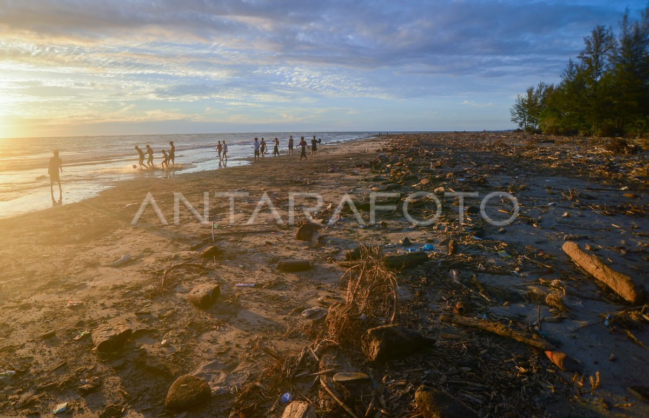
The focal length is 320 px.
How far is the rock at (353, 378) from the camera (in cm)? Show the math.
Edge pixels: (332, 379), (369, 376)
True span ≈ 34.3 cm
Apparent span = √((369 - 332)² + (379 - 376)²) = 37 px
Depth = focal length × true span / apparent span = 320 × 34.3 / 37 = 296.6 cm
